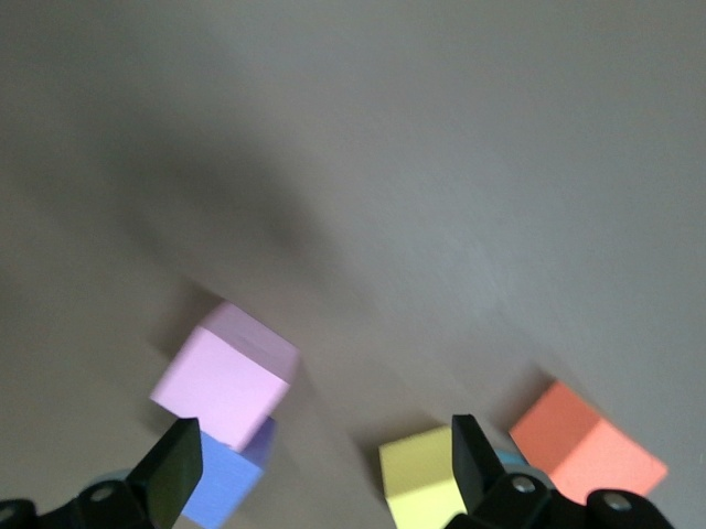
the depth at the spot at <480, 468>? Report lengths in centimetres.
roughly 11.6 centimetres

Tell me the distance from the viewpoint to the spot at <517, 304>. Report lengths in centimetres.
roughly 31.9 centimetres

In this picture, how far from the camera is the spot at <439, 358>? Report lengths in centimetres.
roughly 32.6 centimetres

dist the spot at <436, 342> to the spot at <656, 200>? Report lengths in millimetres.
roughly 190 millimetres

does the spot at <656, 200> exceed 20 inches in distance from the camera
no

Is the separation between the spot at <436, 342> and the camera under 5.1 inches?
no

